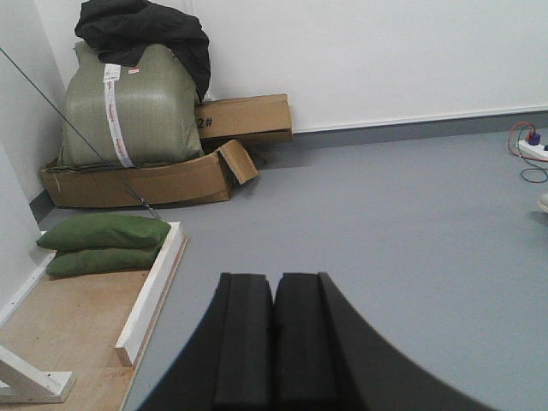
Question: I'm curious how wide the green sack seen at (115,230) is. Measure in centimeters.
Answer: 13.1 cm.

